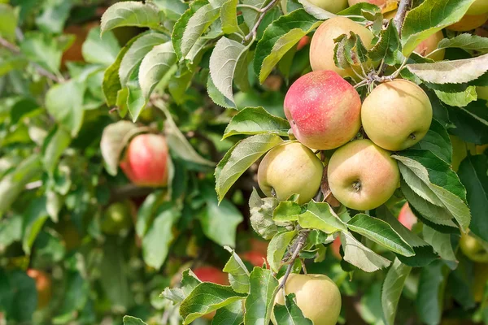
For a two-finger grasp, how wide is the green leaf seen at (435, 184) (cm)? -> Just about 4.6 centimetres.
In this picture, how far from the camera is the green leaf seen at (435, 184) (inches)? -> 34.5 inches.
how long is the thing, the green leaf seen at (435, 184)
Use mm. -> Approximately 85 millimetres.
